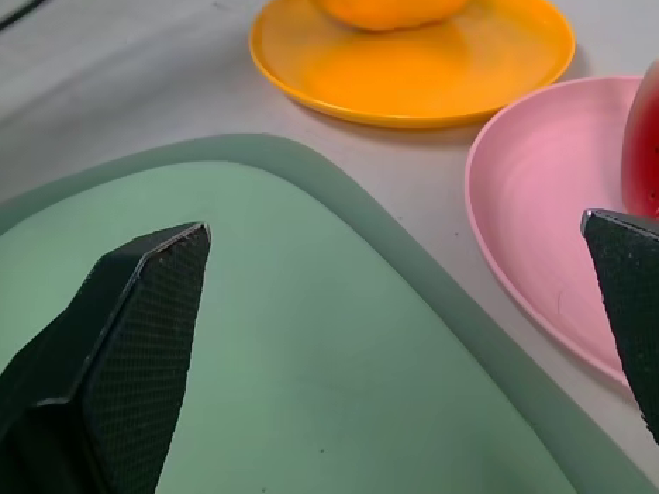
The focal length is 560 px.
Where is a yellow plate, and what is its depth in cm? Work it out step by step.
Location: (451, 73)
Edge pixels: (256, 64), (574, 45)
Span in pixels = √((574 − 256)² + (64 − 45)²) = 319 px
True span ≈ 18.8 cm
Distance from the camera = focal length × true span ÷ span in pixels = 560 × 18.8 ÷ 319 = 33.0 cm
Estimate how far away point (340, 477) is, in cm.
16.6
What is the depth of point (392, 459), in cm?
16.9
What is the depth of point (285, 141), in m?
0.294
